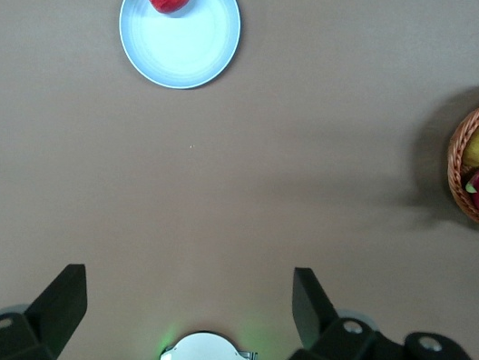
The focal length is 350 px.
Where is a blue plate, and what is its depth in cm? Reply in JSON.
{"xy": [182, 48], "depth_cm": 59.3}
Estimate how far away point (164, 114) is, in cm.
62.6
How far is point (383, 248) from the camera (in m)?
0.657
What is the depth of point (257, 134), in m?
0.624
